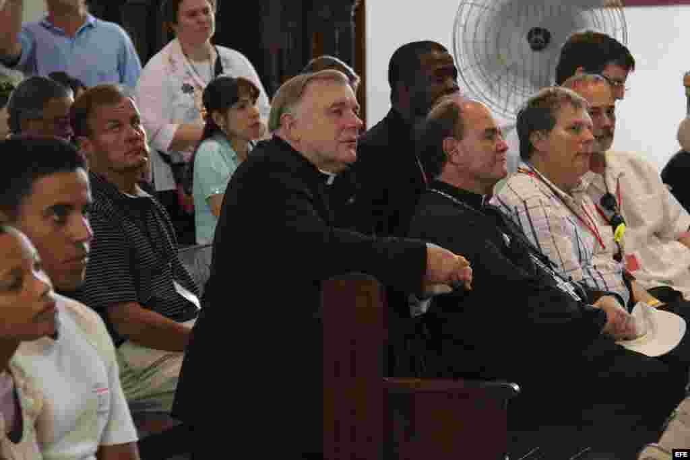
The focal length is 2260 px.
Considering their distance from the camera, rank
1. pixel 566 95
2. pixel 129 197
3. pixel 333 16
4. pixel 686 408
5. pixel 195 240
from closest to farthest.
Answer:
1. pixel 686 408
2. pixel 129 197
3. pixel 566 95
4. pixel 195 240
5. pixel 333 16

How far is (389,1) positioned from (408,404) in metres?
7.46

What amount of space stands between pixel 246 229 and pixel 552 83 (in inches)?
212

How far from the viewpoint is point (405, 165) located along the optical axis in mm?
7719

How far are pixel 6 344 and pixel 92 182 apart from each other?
9.61ft

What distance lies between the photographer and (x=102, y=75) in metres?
9.37

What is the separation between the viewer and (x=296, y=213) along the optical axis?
5.45 m

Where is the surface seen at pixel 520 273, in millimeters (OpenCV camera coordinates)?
(489, 122, 6302)

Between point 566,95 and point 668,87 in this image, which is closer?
point 566,95

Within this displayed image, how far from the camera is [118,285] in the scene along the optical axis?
6176 millimetres

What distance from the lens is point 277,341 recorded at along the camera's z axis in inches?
219

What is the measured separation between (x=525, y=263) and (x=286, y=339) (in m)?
1.31

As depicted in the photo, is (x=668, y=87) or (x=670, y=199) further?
(x=668, y=87)

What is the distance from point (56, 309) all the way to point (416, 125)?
455cm

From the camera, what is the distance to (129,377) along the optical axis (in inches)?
250

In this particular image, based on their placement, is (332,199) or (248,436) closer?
(248,436)

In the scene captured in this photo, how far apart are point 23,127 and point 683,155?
4065mm

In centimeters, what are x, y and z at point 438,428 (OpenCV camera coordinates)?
(23, 49, 552)

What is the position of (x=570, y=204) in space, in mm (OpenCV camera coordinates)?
(762, -87, 7654)

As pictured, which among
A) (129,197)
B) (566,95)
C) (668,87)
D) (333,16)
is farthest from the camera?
(668,87)

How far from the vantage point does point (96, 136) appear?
6481 mm

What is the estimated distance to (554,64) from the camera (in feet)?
34.9

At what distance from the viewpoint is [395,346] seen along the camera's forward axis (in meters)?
5.95
